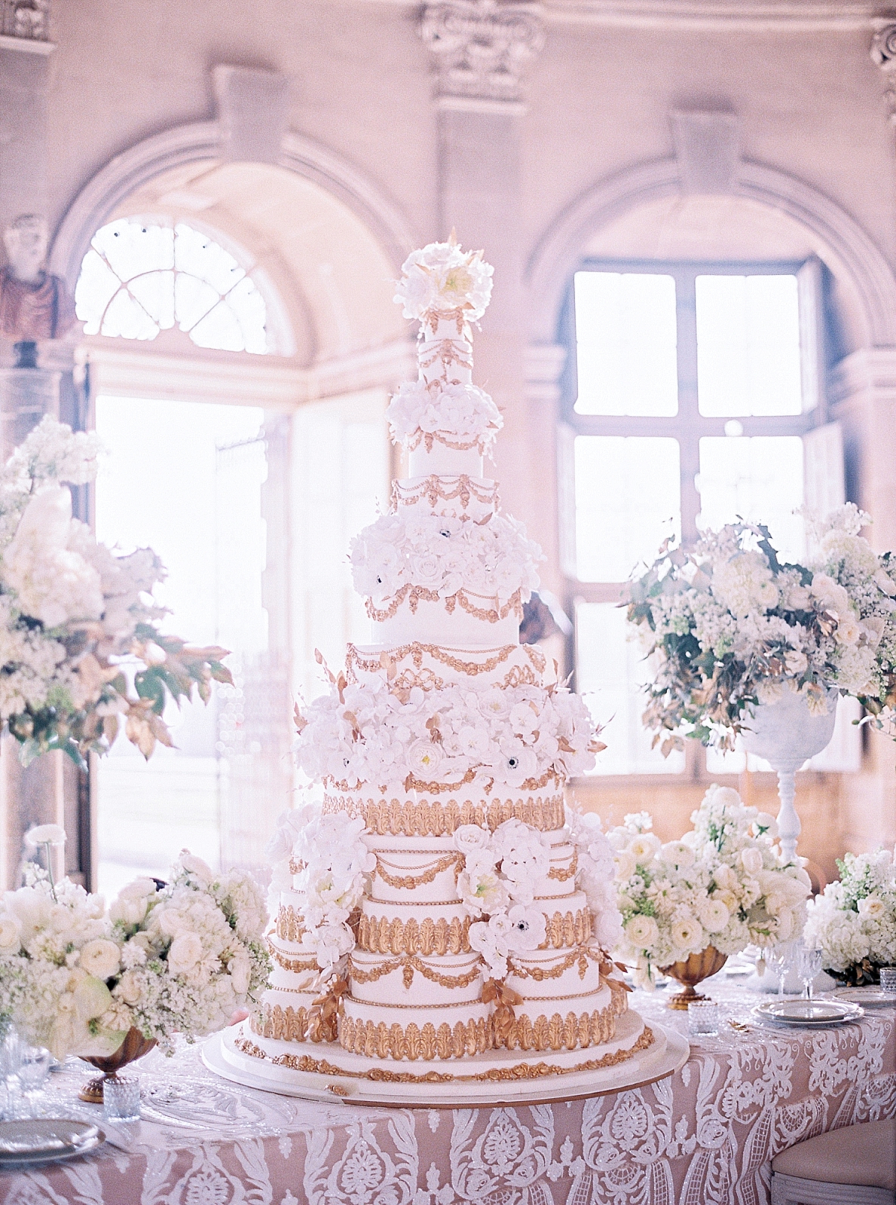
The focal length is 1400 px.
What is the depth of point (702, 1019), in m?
4.188
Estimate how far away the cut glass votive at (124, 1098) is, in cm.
335.2
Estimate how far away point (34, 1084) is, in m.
3.232
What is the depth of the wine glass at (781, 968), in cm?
435.5
